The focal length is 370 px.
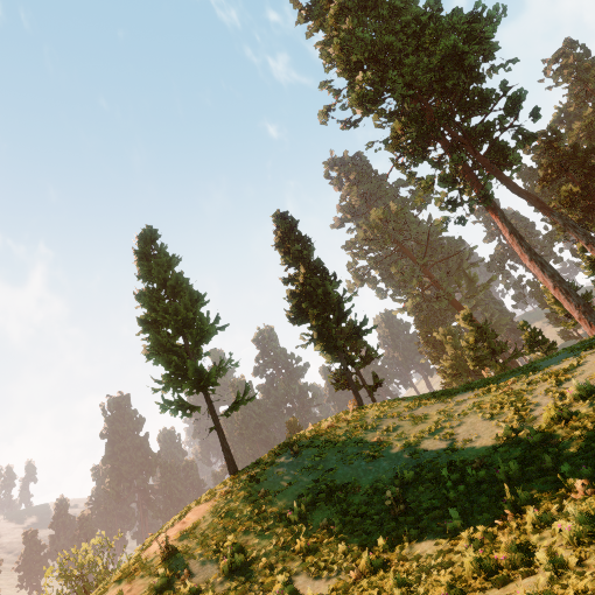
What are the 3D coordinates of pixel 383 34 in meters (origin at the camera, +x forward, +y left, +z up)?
(34.33, -7.77, 24.28)

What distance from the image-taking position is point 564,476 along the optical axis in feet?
28.2

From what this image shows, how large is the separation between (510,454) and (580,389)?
2.99m

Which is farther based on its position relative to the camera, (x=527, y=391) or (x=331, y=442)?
(x=331, y=442)

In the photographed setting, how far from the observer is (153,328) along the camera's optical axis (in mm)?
21556

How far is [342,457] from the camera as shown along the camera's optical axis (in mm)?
15220

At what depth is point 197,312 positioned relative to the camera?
21350 mm

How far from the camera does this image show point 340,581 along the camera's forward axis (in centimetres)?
883

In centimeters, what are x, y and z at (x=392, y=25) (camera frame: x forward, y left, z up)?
(3457, -868, 2530)

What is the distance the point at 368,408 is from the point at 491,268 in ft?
224

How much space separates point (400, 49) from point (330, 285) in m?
22.7

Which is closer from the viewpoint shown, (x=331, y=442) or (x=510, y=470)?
(x=510, y=470)

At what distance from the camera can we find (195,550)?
41.1 ft

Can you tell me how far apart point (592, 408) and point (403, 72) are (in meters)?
29.4

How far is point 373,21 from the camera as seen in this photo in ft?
100

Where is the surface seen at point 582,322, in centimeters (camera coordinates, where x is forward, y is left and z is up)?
(2568, -1867, -161)

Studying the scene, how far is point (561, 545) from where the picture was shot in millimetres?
6111

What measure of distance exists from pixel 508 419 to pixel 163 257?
19332 mm

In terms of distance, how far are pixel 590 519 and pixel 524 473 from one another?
12.9 ft

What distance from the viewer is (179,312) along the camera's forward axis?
2069 centimetres

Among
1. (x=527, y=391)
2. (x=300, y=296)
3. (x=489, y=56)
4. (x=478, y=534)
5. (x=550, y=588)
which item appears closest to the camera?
(x=550, y=588)

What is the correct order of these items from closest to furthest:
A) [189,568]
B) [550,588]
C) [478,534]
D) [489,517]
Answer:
[550,588], [478,534], [489,517], [189,568]

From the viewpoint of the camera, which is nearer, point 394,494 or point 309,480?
point 394,494
